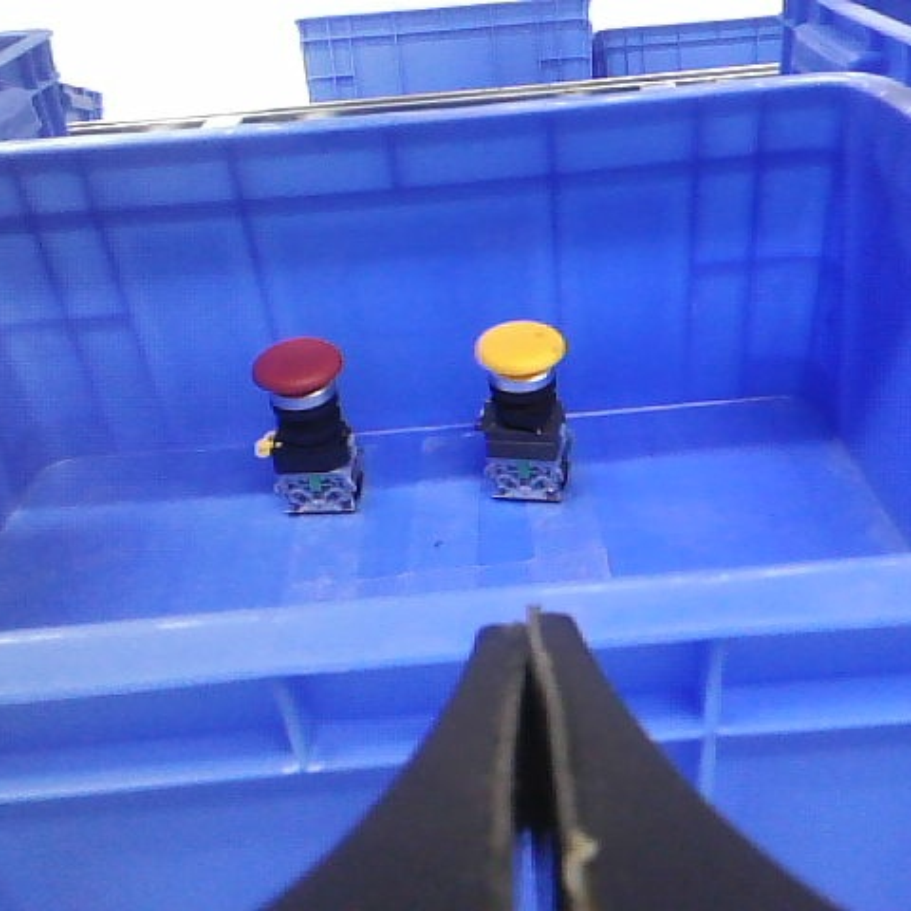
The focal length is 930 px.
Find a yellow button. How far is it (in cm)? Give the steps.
Pixel: (519, 350)
Edges: (475, 350), (564, 350)
Span in the image = 564 - 475 = 89 px
Real span ≈ 3.7 cm
Distance = focal length · real span / span in the image = 930 · 3.7 / 89 = 38.7 cm
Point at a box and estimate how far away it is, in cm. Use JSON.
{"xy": [737, 42], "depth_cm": 139.8}
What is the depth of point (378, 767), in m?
0.158
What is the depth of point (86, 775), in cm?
15.5
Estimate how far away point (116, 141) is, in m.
0.390
